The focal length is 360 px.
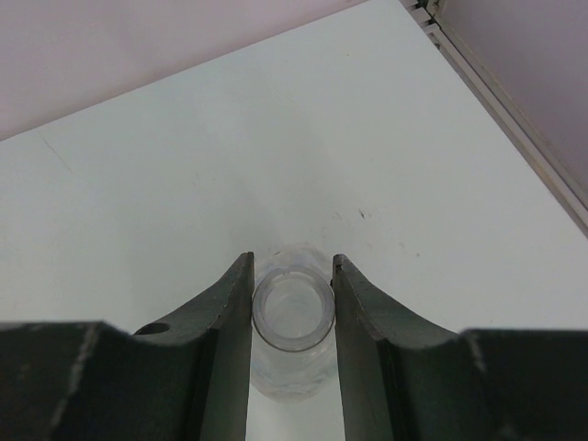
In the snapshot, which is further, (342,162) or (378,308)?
(342,162)

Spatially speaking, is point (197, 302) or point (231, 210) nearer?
point (197, 302)

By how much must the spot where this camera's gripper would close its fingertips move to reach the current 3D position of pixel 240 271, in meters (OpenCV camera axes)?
(-0.018, -0.001, -0.029)

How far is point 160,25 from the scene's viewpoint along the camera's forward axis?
0.370 m

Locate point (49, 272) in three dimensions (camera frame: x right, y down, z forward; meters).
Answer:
(-0.231, 0.046, 0.329)

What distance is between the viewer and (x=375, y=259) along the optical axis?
1.064 feet

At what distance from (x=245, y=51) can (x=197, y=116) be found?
0.101 meters

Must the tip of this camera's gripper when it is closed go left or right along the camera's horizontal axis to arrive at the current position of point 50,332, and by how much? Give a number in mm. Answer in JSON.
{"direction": "left", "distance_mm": 23}

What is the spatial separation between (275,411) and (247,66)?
352 mm

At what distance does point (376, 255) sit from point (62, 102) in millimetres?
374

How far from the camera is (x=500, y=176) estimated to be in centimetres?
35.1

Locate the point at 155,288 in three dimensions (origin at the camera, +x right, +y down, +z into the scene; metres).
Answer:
(-0.128, 0.058, 0.321)

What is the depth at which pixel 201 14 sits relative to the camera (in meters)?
0.381

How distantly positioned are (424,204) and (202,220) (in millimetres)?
212

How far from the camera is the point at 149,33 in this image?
373 millimetres

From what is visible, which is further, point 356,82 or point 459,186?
point 356,82

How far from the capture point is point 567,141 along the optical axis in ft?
1.273

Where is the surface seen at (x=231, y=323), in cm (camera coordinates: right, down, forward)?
(-1.7, 2.5, 9.0)

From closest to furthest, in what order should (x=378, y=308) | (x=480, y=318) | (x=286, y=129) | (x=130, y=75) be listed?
1. (x=378, y=308)
2. (x=480, y=318)
3. (x=286, y=129)
4. (x=130, y=75)

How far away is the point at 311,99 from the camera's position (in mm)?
389

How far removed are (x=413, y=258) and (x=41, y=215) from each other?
360mm

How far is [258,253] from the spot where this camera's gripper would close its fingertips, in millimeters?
184

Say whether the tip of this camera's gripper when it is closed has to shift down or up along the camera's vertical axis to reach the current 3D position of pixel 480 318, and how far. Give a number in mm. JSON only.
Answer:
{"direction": "down", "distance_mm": 65}

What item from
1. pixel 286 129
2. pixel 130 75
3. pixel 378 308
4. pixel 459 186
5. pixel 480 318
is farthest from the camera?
pixel 130 75

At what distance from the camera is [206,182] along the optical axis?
35.7 cm

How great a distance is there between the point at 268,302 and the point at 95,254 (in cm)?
26.1

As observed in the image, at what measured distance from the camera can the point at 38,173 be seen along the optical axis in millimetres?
366
